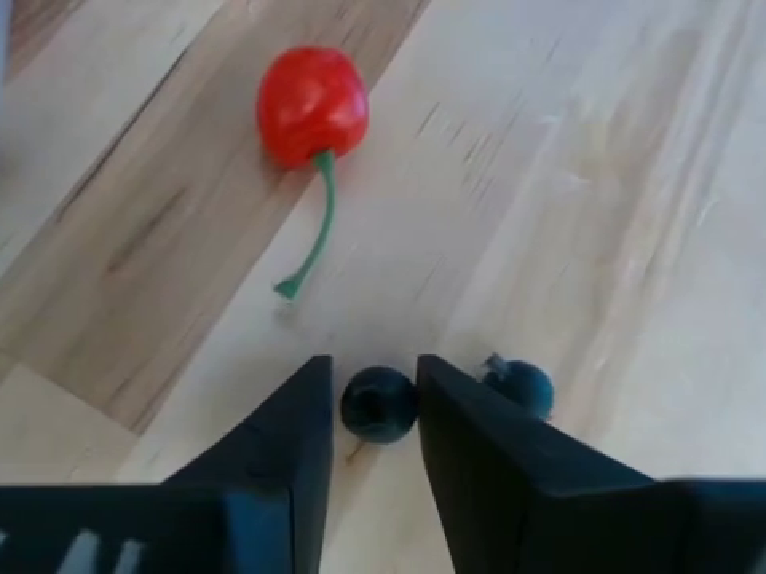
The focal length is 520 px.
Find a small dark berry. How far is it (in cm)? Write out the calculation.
Position in the image: (377, 405)
Opposite edges: (362, 441), (397, 371)
Apparent size = sqrt((397 - 362)^2 + (441 - 371)^2) = 78 px
Actual size: about 1.6 cm
Depth = focal length * actual size / apparent size = 520 * 1.6 / 78 = 10.7 cm
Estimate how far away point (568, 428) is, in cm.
11.4
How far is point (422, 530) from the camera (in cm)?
10.6
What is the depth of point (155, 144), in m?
0.118
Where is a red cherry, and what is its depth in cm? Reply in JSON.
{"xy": [310, 98], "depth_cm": 10.4}
